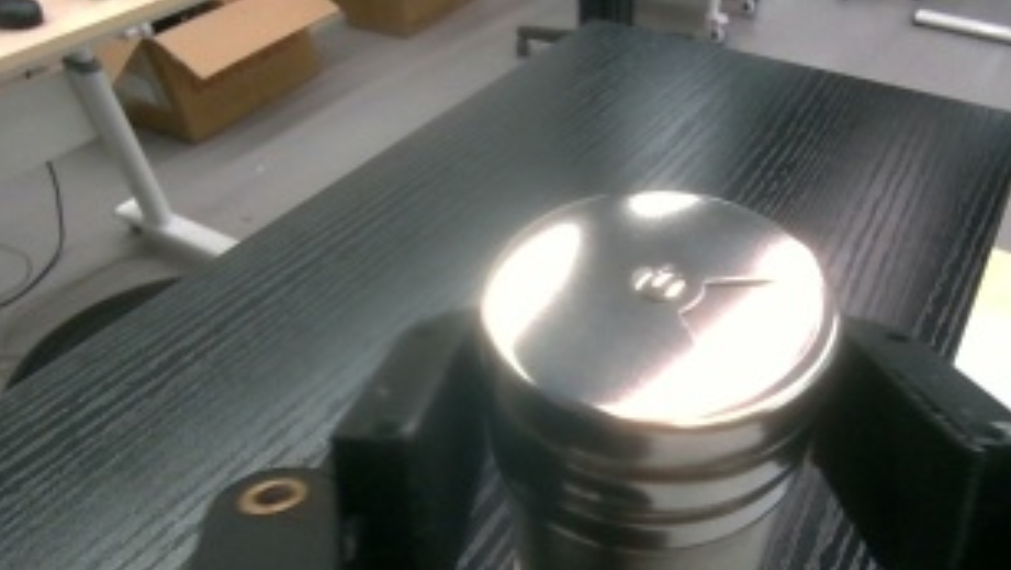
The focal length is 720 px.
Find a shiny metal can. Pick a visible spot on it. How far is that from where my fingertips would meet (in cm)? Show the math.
Where the fingertips would meet: at (641, 391), depth ~ 11.4 cm
Shiny metal can: at (660, 311), depth ~ 8.1 cm
Ahead = object depth - fingertip depth = 8.1 - 11.4 = -3.3 cm
Right of the fingertips ~ -0.1 cm
Down from the fingertips ~ -1.1 cm
Distance = sqrt(ahead**2 + right**2 + down**2) = sqrt((-3.3)**2 + (-0.1)**2 + (-1.1)**2) = 3.5 cm
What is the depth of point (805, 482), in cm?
15.5
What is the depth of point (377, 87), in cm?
222.4
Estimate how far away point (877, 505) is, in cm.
8.5
